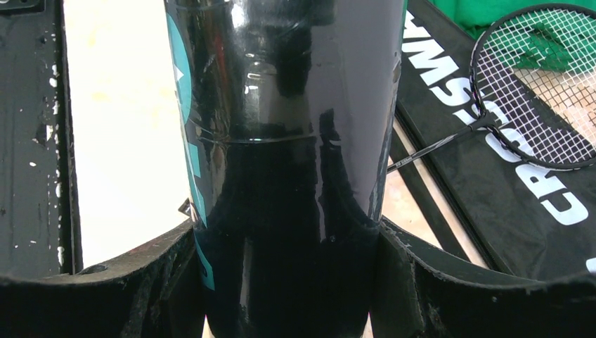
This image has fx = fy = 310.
Query: left or right of the gripper, the racket at (533, 63)? Use a full sentence.
Result: From the hand's current position, the racket at (533, 63) is to the right.
Query: How far is it, along the gripper's heading, from the fingertips to the racket at (533, 63) (millimetres)? Roughly is fine. Use a full sentence.
Result: Ignoring sideways offset, the racket at (533, 63) is ahead of the fingertips along the gripper's pointing direction by 258 mm.
